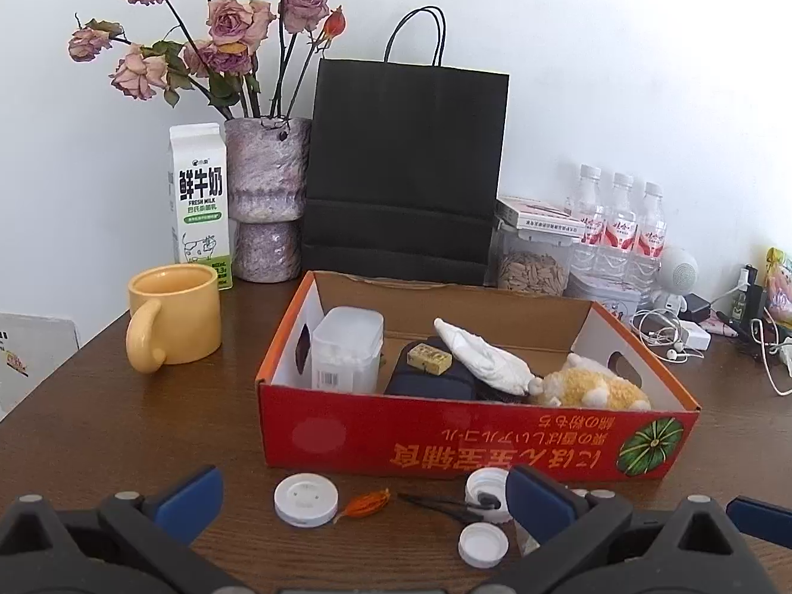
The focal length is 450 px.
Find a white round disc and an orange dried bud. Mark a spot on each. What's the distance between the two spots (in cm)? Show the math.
White round disc: at (306, 499), depth ≈ 26.7 cm
Orange dried bud: at (364, 504), depth ≈ 26.6 cm
Offset in the image plane ≈ 3.6 cm
Depth offset = 26.7 - 26.6 = 0.1 cm
Distance = √(offset in the image plane² + depth offset²) = √(3.6² + 0.1²) = 3.6 cm
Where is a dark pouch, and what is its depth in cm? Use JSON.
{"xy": [427, 380], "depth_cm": 34.8}
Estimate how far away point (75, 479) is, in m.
0.266
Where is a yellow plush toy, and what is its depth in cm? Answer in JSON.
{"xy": [599, 387], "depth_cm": 29.7}
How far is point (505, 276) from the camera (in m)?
0.587
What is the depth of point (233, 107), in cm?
57.8
